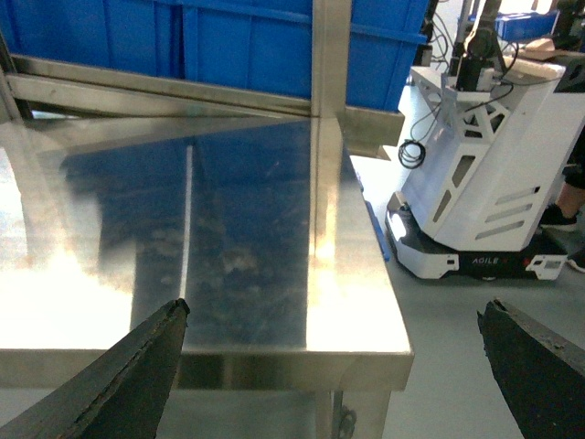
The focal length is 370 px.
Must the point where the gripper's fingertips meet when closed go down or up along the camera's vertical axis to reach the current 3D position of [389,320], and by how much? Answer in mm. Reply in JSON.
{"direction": "down", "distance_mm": 41}

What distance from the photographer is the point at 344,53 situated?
643mm

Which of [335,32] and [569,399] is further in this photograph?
[335,32]

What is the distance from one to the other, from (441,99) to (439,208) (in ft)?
1.56

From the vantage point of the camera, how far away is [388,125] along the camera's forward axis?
2.491 feet

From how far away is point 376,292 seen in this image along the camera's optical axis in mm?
274

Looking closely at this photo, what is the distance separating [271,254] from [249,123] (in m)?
0.42

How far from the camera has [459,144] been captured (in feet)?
4.39

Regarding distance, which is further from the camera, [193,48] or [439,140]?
[439,140]

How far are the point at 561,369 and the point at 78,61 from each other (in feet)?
3.18

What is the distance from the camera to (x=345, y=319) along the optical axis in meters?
0.25

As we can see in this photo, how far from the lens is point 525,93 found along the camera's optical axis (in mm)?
1217

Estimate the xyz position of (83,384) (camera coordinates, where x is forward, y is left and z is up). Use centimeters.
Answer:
(6.8, 4.0, -3.0)

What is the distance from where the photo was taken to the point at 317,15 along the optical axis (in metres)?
0.62

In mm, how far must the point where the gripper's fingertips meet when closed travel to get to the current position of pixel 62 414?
64

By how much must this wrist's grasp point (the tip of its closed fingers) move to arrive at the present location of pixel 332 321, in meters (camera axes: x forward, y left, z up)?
(0.146, -0.014, -0.041)

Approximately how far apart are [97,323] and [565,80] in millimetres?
1484

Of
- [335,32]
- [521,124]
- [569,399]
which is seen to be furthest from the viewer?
[521,124]

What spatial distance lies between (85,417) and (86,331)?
8.27 inches

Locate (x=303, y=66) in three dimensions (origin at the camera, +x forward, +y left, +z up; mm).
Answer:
(733, -10, 324)

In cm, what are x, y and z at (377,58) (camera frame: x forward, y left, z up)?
(72.2, -15.8, 33.6)

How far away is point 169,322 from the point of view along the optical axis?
0.288ft

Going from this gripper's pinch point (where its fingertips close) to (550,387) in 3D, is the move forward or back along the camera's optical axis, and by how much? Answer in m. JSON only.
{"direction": "back", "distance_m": 0.025}

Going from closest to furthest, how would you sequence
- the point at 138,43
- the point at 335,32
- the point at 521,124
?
the point at 335,32 → the point at 138,43 → the point at 521,124

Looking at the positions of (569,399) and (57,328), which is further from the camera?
(57,328)

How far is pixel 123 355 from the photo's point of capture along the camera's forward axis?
76mm

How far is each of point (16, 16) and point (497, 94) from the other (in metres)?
1.27
